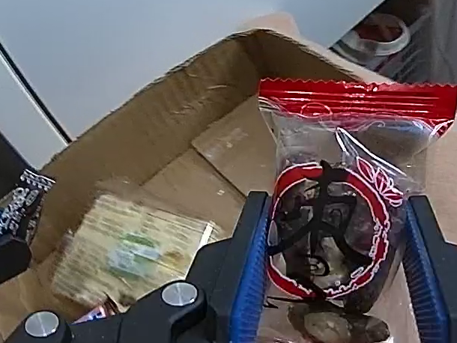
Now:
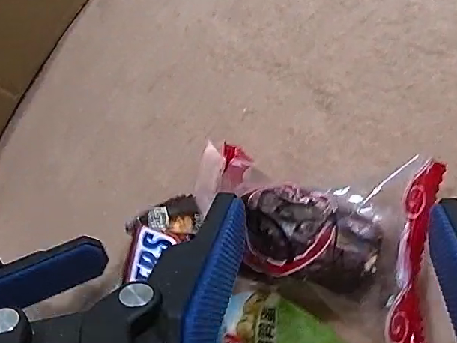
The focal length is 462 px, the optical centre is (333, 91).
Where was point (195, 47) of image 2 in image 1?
out of view
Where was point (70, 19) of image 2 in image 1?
hidden
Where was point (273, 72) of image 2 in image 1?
out of view
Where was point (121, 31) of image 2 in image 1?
out of view
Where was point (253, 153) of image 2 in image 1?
out of view
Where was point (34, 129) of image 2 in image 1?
out of view
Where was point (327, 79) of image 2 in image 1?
out of view
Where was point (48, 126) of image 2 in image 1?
out of view
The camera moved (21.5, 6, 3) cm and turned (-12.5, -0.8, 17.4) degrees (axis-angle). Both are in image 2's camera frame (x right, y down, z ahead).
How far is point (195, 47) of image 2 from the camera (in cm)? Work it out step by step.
In image 1: out of view, so can't triangulate
Depth by eye ≈ 20.5 cm
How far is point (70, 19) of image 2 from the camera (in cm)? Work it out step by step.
In image 1: hidden, so can't triangulate
Depth by eye ≈ 25.2 cm
